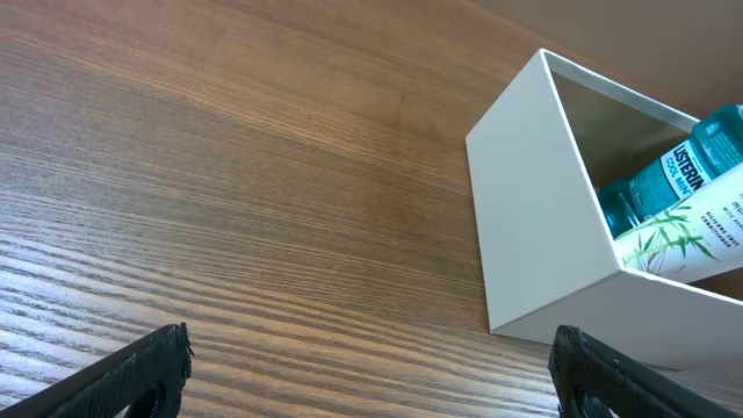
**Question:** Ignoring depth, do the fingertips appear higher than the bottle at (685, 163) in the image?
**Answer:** no

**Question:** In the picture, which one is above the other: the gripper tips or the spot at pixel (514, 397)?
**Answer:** the gripper tips

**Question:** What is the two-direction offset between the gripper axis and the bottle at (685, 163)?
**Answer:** 9.8 inches to the right / 1.0 inches down

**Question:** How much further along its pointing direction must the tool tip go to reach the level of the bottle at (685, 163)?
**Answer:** 8.4 inches

